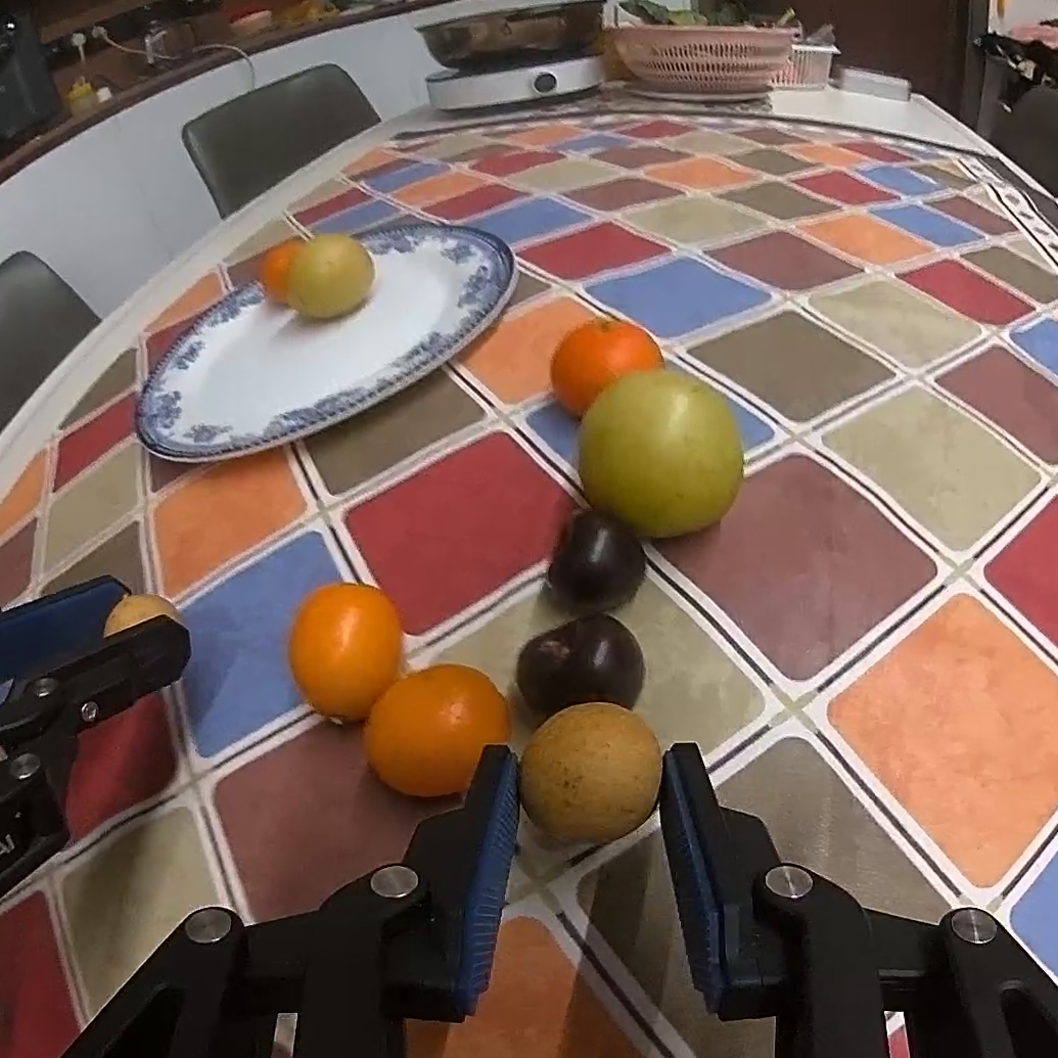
[request] Would an on-camera flash light the larger yellow-green fruit at (661, 455) less strongly than the tan round fruit at (593, 760)?
[reply] yes
[request] After a 180-degree roll of the camera about its lens axis, is the larger yellow-green fruit at (661, 455) pictured to the left or right of the tangerine at (428, 728)?
[reply] left
[request] Looking from the camera, on which side of the tan round fruit at (593, 760) would you find the tangerine at (428, 728), right or left?
[reply] left
[request] Does dragging the blue-and-white plate at (259, 377) rightward take it away from the middle of the image?
[reply] no
[request] Cutting the print down the middle and keeping only the left piece, would you still have most of the blue-and-white plate at (259, 377)?
[reply] yes
